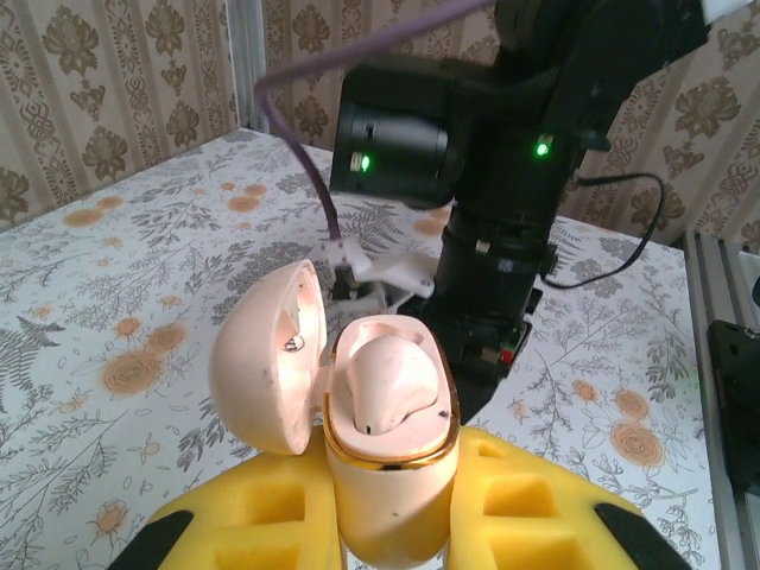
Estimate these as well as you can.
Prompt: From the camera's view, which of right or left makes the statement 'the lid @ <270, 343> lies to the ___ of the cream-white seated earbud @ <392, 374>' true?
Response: left

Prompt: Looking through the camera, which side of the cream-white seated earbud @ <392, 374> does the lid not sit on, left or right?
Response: right

